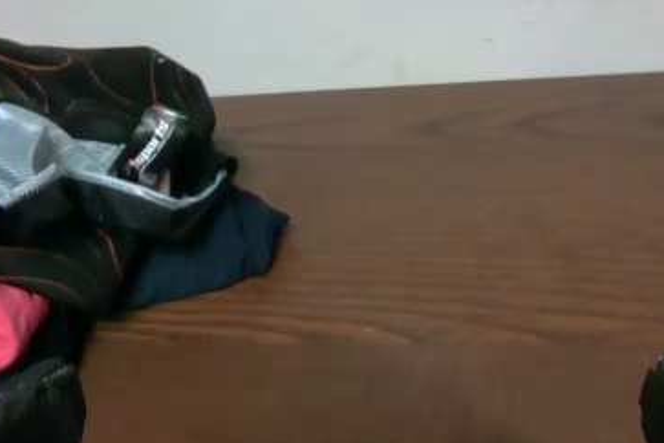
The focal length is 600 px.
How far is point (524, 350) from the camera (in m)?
0.31
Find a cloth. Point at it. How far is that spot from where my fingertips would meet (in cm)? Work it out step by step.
Where the fingertips would meet: at (359, 388), depth ~ 9.5 cm
Cloth: at (191, 268), depth ~ 36.7 cm
Forward = object depth - fingertip depth = 36.7 - 9.5 = 27.2 cm
Right of the fingertips ~ -10.7 cm
Down from the fingertips ~ 2.2 cm
Straight-line distance = sqrt(forward**2 + right**2 + down**2) = sqrt(27.2**2 + (-10.7)**2 + 2.2**2) = 29.3 cm
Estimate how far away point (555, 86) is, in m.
0.58
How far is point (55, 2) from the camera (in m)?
0.61
